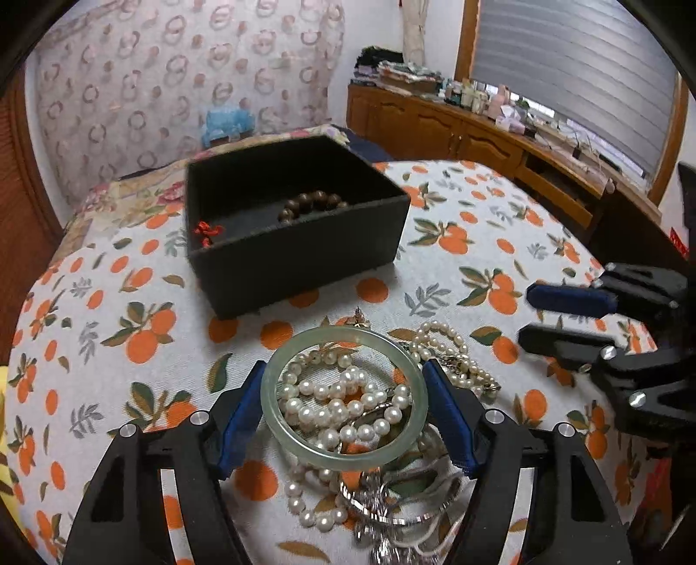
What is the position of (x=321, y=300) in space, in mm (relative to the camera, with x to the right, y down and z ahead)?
(-17, 3, 167)

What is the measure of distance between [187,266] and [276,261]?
9.3 centimetres

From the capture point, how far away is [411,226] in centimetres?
22.5

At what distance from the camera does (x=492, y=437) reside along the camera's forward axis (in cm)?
6.5

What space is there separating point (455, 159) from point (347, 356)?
1485 mm

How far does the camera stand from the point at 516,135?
3.056ft

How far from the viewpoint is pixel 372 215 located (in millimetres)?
145

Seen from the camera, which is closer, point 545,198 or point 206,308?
point 206,308

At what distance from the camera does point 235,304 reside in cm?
14.5

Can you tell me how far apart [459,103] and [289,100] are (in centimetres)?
120.1

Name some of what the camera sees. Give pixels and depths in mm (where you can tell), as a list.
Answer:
- black box [304,257]: 144 mm
- jade bangle [278,417]

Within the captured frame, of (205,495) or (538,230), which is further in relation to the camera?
(538,230)

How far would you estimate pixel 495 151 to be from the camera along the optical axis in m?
1.020

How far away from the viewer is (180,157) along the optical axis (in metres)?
1.470

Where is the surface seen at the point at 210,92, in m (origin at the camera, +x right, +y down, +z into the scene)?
(-0.942, -1.402, 1.258)

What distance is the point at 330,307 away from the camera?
6.46 inches

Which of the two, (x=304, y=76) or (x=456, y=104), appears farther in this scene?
(x=304, y=76)

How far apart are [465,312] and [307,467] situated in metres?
0.137
